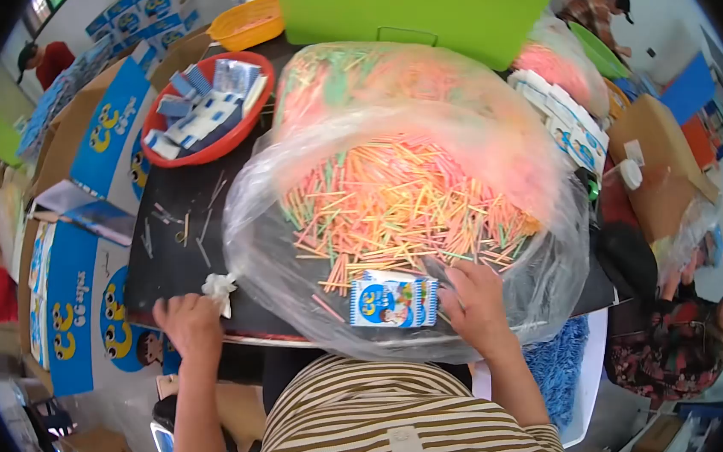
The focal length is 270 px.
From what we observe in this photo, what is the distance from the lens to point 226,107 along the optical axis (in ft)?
1.364

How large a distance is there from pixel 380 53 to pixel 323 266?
387 mm

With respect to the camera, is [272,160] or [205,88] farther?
[205,88]

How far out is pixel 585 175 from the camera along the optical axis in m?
0.418

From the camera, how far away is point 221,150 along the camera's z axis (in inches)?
15.35

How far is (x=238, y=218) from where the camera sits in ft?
0.996

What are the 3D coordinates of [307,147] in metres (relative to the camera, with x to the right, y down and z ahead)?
(-0.064, -0.093, 0.302)

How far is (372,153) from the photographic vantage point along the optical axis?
1.360 feet

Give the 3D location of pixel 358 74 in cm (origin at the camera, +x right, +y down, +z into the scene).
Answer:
(-0.6, -25.4, 39.1)

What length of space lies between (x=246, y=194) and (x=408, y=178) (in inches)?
9.94

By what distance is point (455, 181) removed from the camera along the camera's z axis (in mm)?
431

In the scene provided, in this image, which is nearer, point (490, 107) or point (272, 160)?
point (272, 160)

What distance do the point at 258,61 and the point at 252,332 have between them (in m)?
0.500

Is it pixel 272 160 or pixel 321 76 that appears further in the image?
pixel 321 76

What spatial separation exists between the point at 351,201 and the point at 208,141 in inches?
10.71

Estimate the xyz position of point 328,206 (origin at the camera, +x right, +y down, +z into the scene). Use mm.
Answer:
(-51, -31, 406)

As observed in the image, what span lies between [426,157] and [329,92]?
0.193 metres

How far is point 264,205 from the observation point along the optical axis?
31.0 centimetres

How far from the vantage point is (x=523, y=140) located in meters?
0.382

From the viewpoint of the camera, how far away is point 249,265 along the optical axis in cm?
34.2

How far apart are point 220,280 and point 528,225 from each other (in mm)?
547
